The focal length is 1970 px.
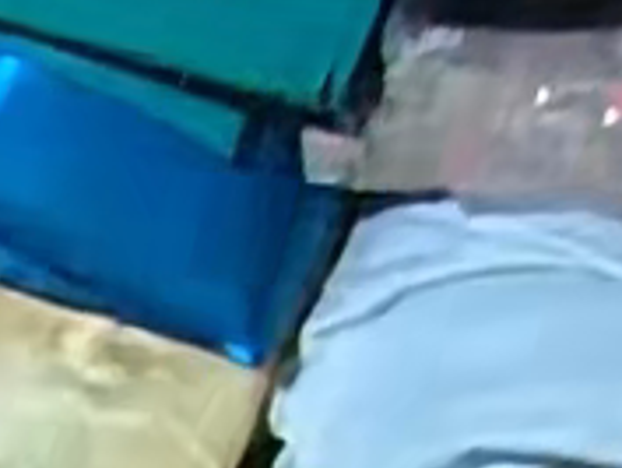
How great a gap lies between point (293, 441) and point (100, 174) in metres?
0.11

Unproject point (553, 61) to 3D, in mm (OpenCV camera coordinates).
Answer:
(74, -52, 605)

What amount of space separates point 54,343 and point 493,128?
0.589 feet

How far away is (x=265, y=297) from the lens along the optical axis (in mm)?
672

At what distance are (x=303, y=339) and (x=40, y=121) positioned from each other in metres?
0.11

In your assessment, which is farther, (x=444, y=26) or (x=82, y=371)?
(x=82, y=371)

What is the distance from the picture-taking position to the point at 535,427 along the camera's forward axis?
0.59 m

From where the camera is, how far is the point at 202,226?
26.21 inches

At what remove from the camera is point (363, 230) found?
660 millimetres

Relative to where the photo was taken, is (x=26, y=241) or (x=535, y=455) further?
(x=26, y=241)

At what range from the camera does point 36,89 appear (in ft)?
2.13

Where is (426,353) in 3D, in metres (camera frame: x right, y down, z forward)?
(0.037, 0.038, 0.618)

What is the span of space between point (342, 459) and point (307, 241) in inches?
3.09

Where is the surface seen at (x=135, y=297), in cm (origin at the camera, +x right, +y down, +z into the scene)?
(-6.0, 2.2, 67.4)

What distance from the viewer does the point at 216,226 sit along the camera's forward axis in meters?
0.67

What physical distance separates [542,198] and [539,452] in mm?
80

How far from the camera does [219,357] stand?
672 mm

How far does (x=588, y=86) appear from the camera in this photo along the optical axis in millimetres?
592

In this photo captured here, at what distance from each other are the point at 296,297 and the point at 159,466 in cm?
7.4

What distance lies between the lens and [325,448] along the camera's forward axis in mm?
643

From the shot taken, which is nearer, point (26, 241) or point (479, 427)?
point (479, 427)
